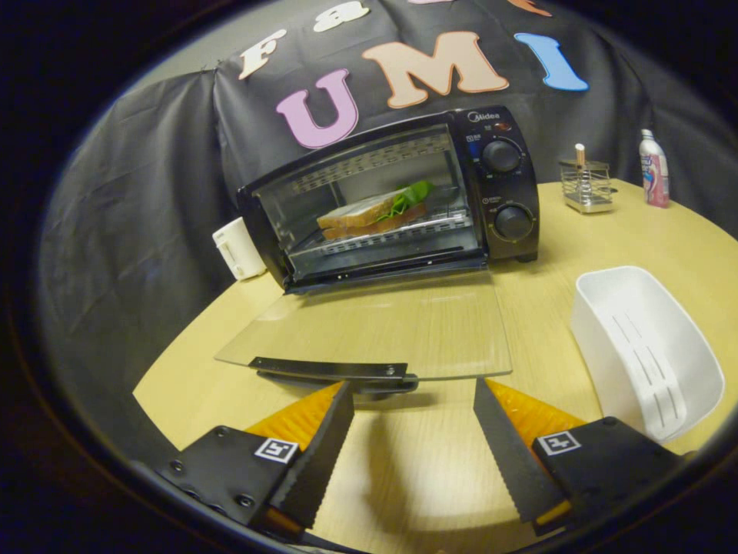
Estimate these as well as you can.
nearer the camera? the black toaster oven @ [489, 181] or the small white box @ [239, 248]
the black toaster oven
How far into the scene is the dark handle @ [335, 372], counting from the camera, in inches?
5.5 inches
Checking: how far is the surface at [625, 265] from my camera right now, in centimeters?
16.8 centimeters
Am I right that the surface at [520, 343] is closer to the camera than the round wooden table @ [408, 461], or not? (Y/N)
N
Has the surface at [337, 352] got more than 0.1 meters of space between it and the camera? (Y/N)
Y
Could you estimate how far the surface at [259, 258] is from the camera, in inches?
23.0 inches
